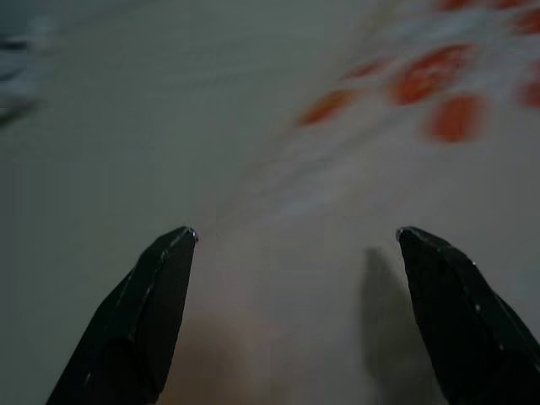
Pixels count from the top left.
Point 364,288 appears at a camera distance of 115 mm.
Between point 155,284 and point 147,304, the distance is 5 mm.
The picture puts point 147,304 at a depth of 73 mm.
